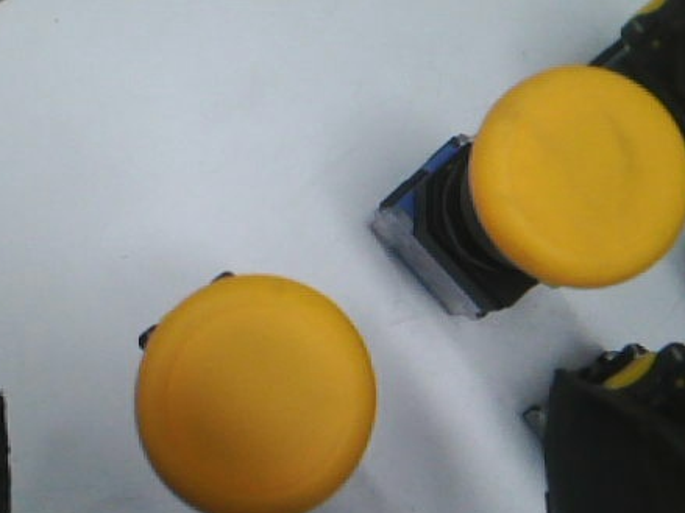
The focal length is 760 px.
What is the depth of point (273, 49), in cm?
20.5
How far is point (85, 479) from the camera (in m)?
0.19
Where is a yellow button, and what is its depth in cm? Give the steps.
Location: (255, 390)
Edge pixels: (138, 399), (375, 399)
Apparent size = 375 − 138 = 237 px
Actual size ≈ 3.7 cm
Distance from the camera = focal length × actual size ÷ apparent size = 760 × 3.7 ÷ 237 = 11.9 cm
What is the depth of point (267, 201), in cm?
20.0
